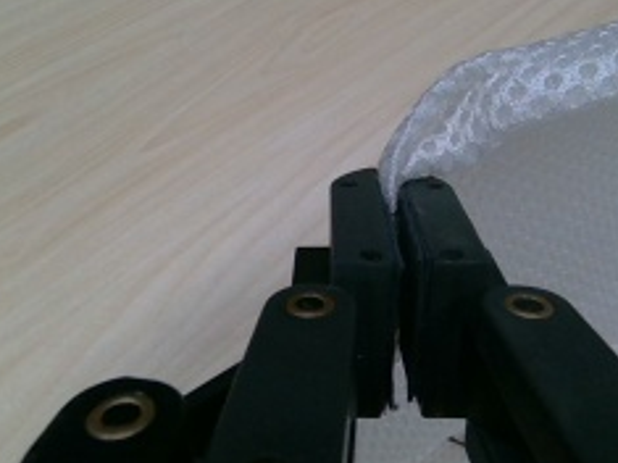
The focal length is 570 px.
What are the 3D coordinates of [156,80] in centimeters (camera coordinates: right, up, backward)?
(-7.9, 7.9, -30.2)

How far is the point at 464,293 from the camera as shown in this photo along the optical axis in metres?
0.08

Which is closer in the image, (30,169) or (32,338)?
(32,338)

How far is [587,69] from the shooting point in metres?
0.12

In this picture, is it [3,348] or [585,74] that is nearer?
[585,74]

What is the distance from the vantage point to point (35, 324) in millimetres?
254

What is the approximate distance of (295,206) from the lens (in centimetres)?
26.7

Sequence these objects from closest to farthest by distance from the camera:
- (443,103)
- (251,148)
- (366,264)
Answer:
(366,264) → (443,103) → (251,148)

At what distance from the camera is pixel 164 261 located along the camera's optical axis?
261mm

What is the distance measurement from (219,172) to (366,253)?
20.0 cm

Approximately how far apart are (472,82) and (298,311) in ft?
0.24

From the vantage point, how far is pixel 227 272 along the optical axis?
0.26 metres

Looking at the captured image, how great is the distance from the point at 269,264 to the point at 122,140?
0.10 metres

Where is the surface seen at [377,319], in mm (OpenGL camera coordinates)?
(10, -13, -84)

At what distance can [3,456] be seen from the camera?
0.23 m

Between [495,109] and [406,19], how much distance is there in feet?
0.69

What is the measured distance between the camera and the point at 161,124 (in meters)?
0.29

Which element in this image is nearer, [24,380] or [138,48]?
[24,380]

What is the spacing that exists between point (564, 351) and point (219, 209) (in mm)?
219

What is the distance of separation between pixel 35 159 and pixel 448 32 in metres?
0.22

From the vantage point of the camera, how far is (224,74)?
0.985ft

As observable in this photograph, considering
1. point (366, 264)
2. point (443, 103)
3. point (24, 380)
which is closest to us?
point (366, 264)

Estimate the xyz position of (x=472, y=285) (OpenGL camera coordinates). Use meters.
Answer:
(0.023, -0.008, -0.079)
